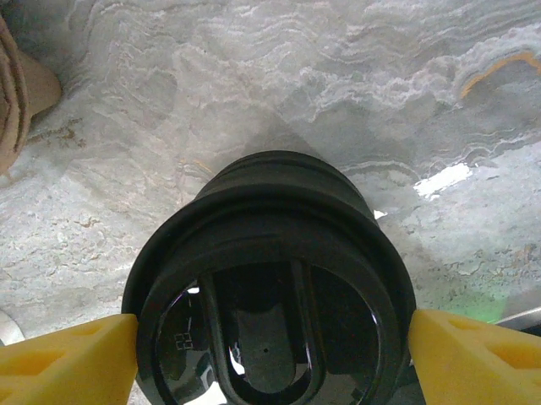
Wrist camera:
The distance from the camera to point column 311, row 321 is 0.092 m.
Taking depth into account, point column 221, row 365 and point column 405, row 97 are 0.120 m apart.
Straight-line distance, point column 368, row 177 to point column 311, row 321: 0.078 m.
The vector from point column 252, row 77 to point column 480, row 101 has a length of 0.093 m.
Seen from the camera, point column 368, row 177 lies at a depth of 0.147 m.
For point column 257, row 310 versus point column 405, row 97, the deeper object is point column 405, row 97.
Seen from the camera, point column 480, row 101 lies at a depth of 0.129 m.
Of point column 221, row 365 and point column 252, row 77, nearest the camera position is point column 221, row 365.
